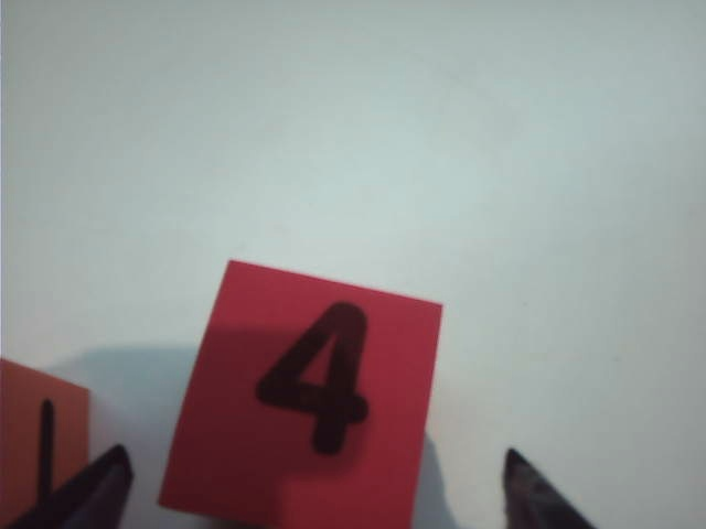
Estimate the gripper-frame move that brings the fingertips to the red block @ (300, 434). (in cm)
Left 0.3 cm; up 0.2 cm; forward 0.6 cm
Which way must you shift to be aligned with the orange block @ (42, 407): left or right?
Left
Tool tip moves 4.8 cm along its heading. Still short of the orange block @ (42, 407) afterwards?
Nope
